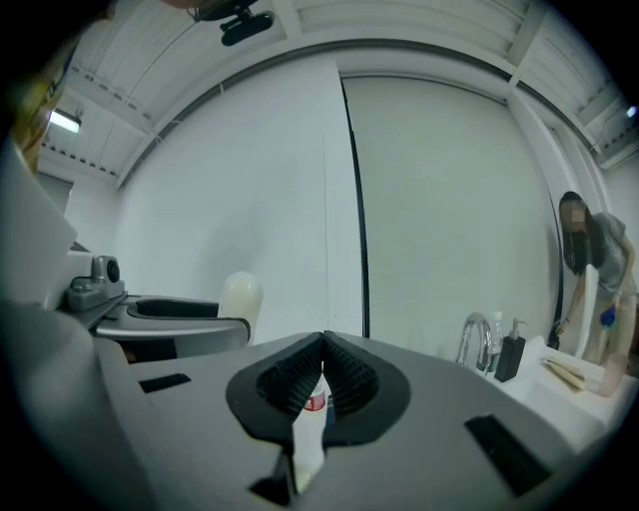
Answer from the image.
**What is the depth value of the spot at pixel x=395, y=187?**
Around 0.60 m

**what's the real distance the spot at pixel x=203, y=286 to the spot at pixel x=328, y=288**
Around 0.55 m

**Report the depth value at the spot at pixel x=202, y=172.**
Around 0.63 m

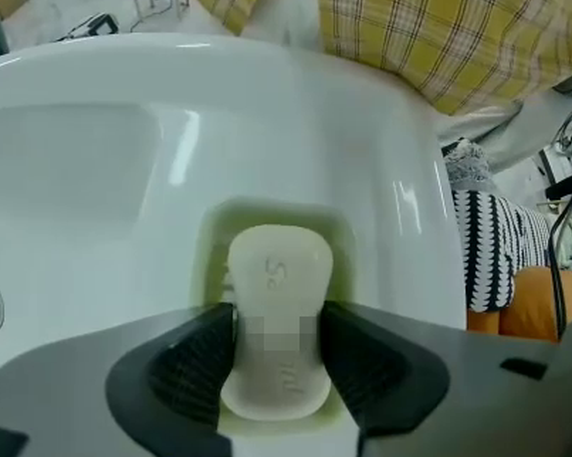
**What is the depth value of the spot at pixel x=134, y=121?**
Around 0.14 m

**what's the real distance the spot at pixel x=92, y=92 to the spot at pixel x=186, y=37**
Around 0.10 m

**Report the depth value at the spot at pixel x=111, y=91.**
Around 0.12 m

